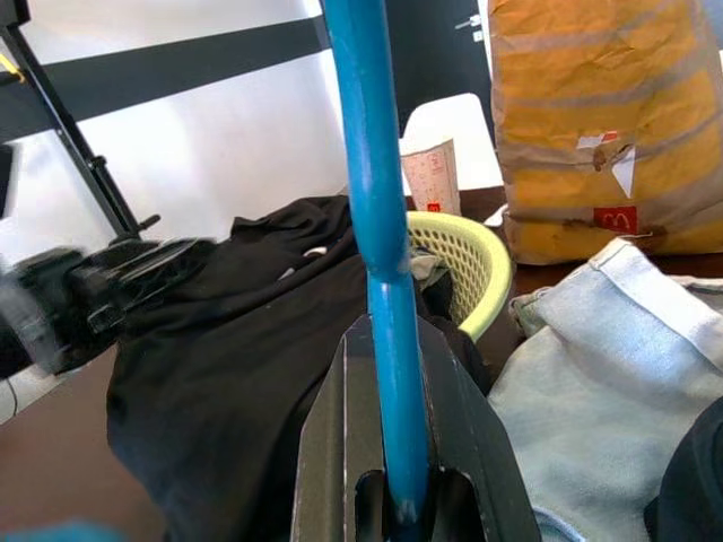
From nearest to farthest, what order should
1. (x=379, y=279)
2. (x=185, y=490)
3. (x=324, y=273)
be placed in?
(x=379, y=279) → (x=185, y=490) → (x=324, y=273)

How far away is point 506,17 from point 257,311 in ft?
0.92

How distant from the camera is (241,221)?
389 mm

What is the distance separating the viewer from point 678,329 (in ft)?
0.86

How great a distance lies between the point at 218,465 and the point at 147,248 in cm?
15.5

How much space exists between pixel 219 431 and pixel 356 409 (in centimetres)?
17.0

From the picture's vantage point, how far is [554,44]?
32.5cm

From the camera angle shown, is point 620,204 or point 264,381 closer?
point 264,381

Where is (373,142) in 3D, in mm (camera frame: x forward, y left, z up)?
(55, -1, 15)

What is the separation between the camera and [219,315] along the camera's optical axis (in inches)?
11.05

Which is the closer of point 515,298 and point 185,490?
point 185,490

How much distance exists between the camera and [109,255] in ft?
0.92

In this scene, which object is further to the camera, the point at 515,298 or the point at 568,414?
the point at 515,298

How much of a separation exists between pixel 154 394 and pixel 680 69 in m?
0.42

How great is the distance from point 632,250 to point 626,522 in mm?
166

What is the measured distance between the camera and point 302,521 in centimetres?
6.0

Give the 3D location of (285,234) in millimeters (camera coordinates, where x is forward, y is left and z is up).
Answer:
(390, 67, 26)

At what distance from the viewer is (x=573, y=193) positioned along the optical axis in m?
0.39

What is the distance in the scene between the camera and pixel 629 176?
14.50 inches

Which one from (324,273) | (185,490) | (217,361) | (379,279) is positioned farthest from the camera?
(324,273)

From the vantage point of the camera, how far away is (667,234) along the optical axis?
398 mm

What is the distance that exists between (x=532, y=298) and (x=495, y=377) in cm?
6.6

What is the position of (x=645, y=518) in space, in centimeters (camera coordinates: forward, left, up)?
(20.2, -12.5, -11.2)
